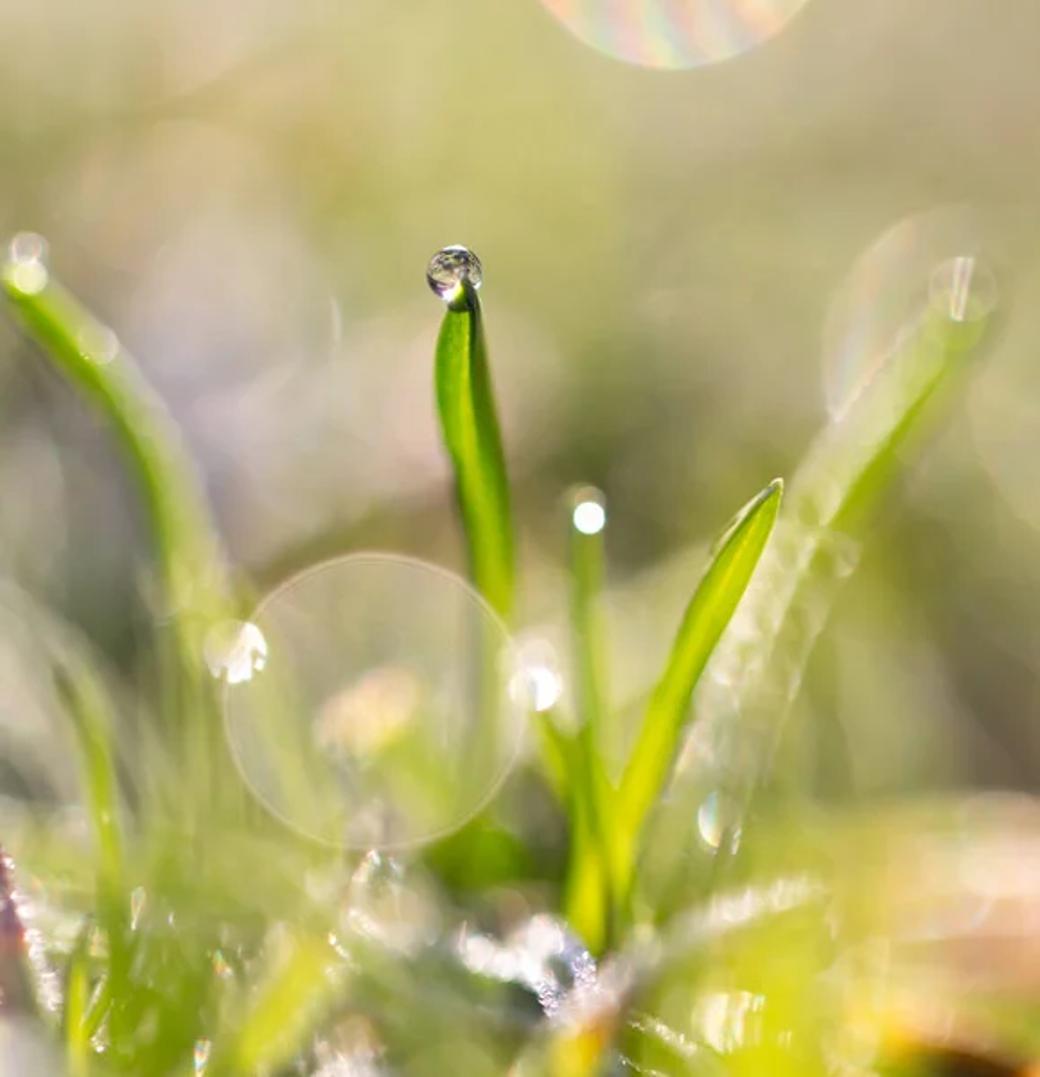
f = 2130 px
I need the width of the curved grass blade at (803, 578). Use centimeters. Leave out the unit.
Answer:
0.3
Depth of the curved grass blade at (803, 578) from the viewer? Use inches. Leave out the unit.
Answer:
3.5
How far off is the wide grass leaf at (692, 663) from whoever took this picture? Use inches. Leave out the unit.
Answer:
3.0
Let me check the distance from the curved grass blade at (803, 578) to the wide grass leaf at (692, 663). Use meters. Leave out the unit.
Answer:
0.013
